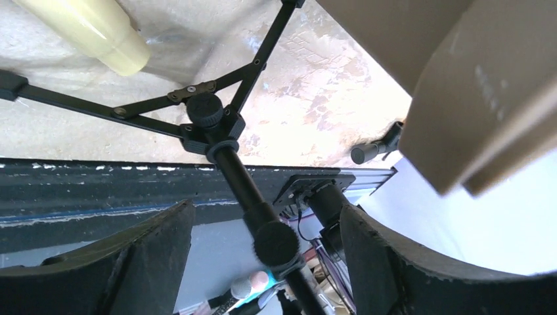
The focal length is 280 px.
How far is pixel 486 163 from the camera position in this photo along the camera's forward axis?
6.4 centimetres

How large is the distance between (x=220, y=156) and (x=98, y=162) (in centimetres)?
13.1

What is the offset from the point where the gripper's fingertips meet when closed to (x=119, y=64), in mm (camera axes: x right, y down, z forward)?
(-81, -76, 4)

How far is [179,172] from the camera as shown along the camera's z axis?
0.951 feet

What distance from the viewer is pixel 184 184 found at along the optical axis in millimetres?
311

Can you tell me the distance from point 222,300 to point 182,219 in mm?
728

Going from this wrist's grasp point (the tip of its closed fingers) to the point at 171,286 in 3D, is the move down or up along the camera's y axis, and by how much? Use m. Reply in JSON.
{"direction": "down", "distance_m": 0.027}

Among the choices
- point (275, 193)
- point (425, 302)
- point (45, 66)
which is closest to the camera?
point (425, 302)

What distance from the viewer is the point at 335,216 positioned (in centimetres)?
47.7

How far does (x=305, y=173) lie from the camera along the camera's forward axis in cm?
45.4

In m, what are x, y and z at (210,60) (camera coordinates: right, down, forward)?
(-0.054, -0.075, 0.212)

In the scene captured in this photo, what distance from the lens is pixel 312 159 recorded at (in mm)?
436

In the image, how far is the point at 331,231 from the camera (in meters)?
0.47

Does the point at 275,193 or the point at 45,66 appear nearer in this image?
the point at 45,66

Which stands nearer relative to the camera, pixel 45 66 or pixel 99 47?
pixel 99 47

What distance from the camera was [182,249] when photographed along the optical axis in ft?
0.41

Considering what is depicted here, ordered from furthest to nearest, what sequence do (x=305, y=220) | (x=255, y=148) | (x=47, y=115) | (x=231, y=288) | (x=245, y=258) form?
(x=231, y=288), (x=245, y=258), (x=305, y=220), (x=255, y=148), (x=47, y=115)

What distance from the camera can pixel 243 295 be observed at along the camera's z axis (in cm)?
70.5

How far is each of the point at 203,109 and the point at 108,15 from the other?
64 millimetres

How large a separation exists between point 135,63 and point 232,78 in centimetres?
5.8

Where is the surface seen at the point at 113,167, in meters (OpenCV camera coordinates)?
(-0.146, 0.007, 0.241)

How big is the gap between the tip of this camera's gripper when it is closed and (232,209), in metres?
0.27

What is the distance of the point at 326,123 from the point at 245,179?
23.5cm

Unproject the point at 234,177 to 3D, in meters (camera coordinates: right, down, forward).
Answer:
(-0.027, 0.010, 0.159)

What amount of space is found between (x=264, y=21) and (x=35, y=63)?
0.474 ft

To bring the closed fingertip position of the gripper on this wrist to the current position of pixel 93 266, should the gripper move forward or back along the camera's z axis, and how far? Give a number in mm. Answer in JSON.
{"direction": "back", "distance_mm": 82}

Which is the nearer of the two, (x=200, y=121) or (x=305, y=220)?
(x=200, y=121)
